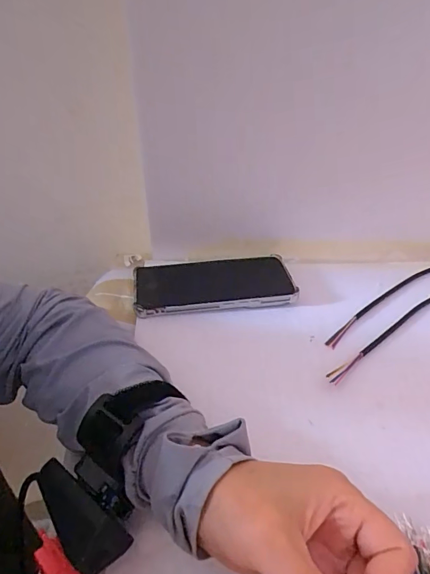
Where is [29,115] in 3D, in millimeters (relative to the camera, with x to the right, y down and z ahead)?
(-171, -157, 379)

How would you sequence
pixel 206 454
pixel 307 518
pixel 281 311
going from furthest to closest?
pixel 281 311
pixel 206 454
pixel 307 518

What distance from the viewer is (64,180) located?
1.468ft

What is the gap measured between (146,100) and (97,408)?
24.3cm

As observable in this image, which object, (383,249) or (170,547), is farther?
(383,249)

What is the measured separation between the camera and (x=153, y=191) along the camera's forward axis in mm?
458

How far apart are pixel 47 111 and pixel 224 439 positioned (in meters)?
0.325

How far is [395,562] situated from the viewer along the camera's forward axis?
178 millimetres

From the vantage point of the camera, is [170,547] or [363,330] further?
[363,330]

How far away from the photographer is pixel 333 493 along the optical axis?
19.4 cm

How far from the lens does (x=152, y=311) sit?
1.297 feet

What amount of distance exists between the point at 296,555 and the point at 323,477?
0.044 metres

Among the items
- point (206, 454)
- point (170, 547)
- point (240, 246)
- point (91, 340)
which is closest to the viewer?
point (206, 454)

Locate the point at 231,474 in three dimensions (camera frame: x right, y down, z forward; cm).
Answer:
(0.8, 9.3, 20.4)

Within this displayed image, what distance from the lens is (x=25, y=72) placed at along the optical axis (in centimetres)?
34.0

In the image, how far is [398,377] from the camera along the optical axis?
0.350 metres

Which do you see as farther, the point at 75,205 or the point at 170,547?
the point at 75,205

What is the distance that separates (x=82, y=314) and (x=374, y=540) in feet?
0.794

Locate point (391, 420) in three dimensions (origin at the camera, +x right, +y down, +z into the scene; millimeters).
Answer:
(138, 104, 321)

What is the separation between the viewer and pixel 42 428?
0.674m

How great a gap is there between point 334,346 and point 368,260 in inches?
5.85

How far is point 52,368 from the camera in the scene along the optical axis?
0.295 metres

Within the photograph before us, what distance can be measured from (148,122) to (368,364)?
0.288 meters
